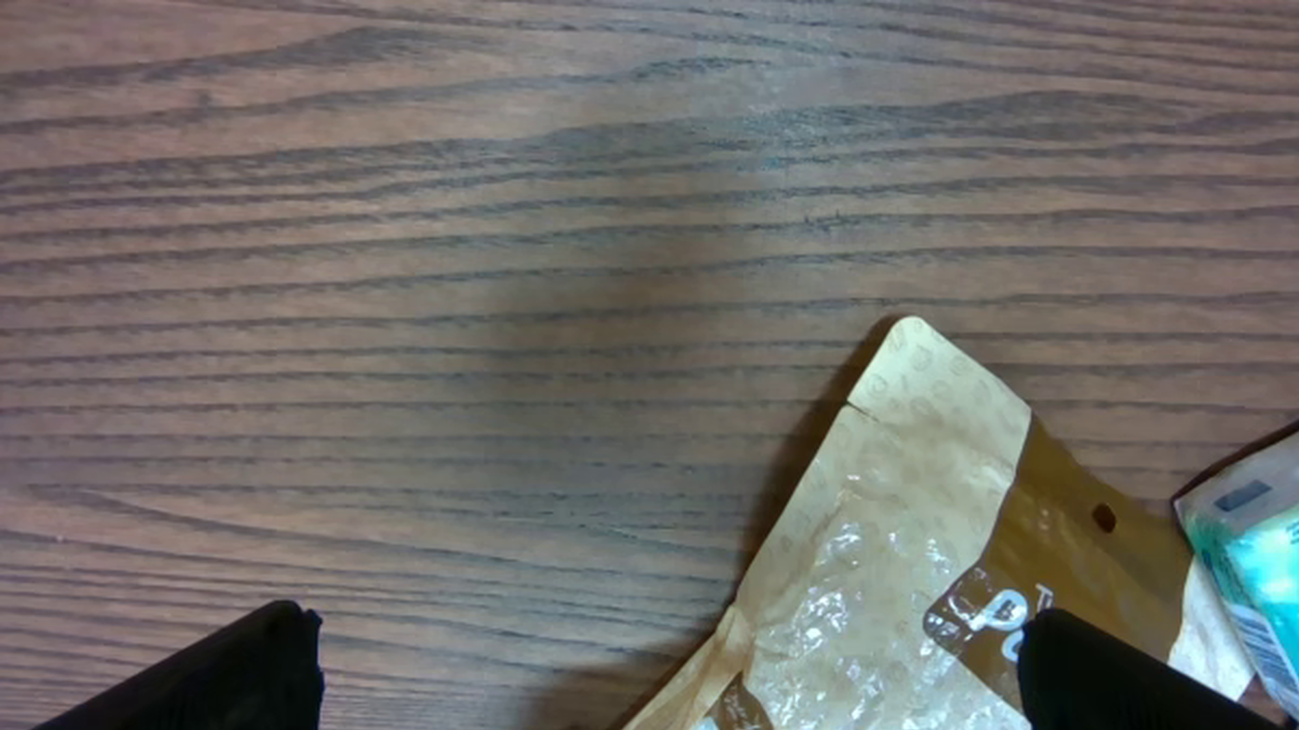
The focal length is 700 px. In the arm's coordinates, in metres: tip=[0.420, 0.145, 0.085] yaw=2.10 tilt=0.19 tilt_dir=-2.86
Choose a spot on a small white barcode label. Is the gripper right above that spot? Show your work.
Small white barcode label: at (1256, 629)
Where the gripper would land: (670, 435)
Error right in the picture ≈ 0.151 m
Error up in the picture ≈ -0.048 m
Picture right, in the arm's axes = (cos(yaw), sin(yaw)) = (cos(2.10), sin(2.10)) = (-0.505, 0.863)
Picture up, in the arm's axes = (-sin(yaw), cos(yaw)) = (-0.863, -0.505)
Move = error right · picture right + error up · picture up = 0.151 · (-0.505, 0.863) + (-0.048) · (-0.863, -0.505) = (-0.035, 0.155) m
Goal = tip + move = (0.420, 0.145) + (-0.035, 0.155) = (0.385, 0.300) m
Distance to move = √((-0.035)² + 0.155²) = 0.159 m
Lined up (within 0.02 m)? 0.159 ≥ 0.02, so no
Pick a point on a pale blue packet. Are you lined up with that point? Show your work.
Pale blue packet: at (1280, 517)
Where the gripper would land: (670, 435)
Error right in the picture ≈ 0.144 m
Error up in the picture ≈ -0.013 m
Picture right, in the arm's axes = (cos(yaw), sin(yaw)) = (cos(2.10), sin(2.10)) = (-0.505, 0.863)
Picture up, in the arm's axes = (-sin(yaw), cos(yaw)) = (-0.863, -0.505)
Move = error right · picture right + error up · picture up = 0.144 · (-0.505, 0.863) + (-0.013) · (-0.863, -0.505) = (-0.062, 0.131) m
Goal = tip + move = (0.420, 0.145) + (-0.062, 0.131) = (0.358, 0.276) m
Distance to move = √((-0.062)² + 0.131²) = 0.145 m
Lined up (within 0.02 m)? 0.145 ≥ 0.02, so no
